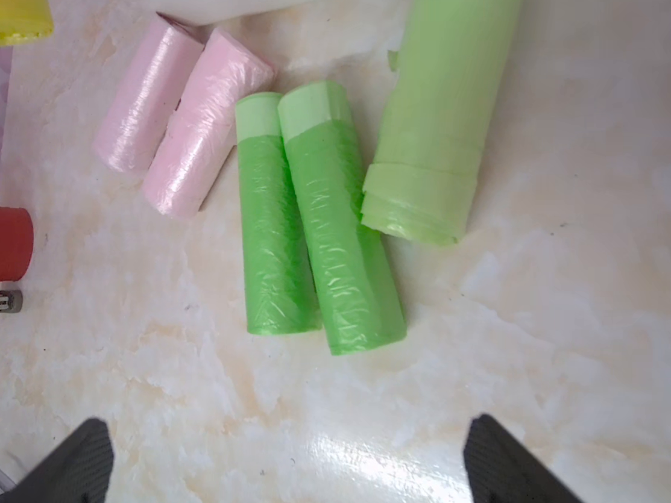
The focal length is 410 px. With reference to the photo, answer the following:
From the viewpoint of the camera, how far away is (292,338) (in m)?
0.287

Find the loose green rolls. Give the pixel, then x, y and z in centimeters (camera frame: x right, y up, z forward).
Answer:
(338, 223), at (0.0, 1.6, 22.8)

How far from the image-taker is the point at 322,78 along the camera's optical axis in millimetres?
279

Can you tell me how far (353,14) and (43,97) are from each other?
455 millimetres

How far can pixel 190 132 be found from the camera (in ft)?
0.917

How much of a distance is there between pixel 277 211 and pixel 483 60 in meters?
0.135

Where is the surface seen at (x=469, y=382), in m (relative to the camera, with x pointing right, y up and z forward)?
(0.069, -0.063, 0.235)

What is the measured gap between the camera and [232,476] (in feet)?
1.015

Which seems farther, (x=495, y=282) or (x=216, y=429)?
(x=216, y=429)

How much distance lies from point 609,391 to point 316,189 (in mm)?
163

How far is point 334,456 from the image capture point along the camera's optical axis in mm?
271

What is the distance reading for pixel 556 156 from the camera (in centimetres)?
21.7

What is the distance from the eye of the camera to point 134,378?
36.7 cm

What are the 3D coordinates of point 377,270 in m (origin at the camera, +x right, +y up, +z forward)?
(0.021, -0.009, 0.230)

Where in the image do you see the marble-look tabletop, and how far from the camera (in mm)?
[358, 464], 264 mm

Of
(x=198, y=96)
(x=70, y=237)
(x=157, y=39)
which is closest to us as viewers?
(x=198, y=96)

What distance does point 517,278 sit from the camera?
22.5 centimetres

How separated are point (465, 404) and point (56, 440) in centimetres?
43.8

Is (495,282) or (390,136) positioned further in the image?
(495,282)
